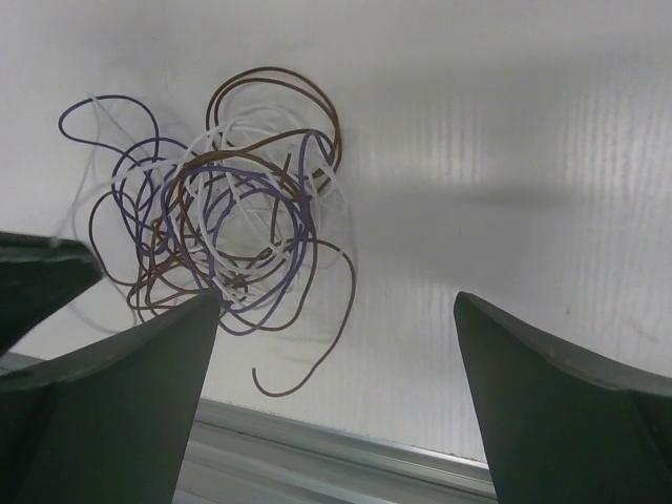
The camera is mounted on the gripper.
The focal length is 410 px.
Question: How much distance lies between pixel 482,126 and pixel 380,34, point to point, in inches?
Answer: Just about 2.5 inches.

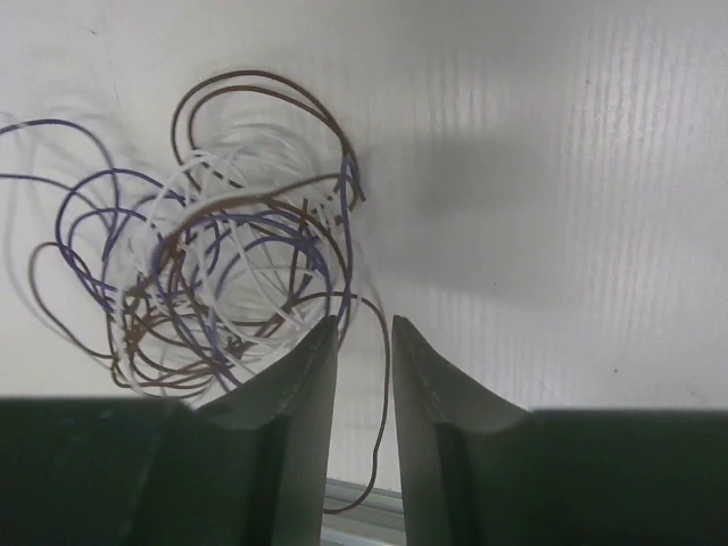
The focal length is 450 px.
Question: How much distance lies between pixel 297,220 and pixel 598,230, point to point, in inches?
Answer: Just about 4.5 inches.

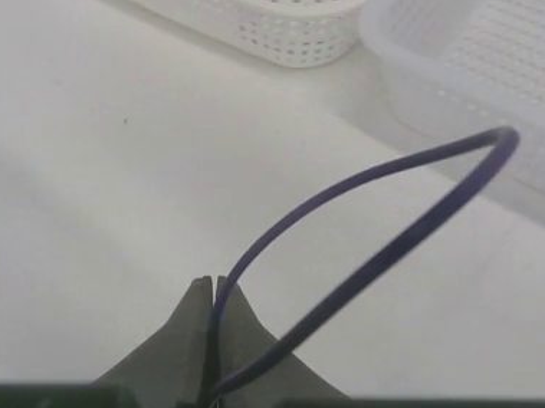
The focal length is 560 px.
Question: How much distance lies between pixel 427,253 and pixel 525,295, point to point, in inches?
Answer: Just about 2.7 inches.

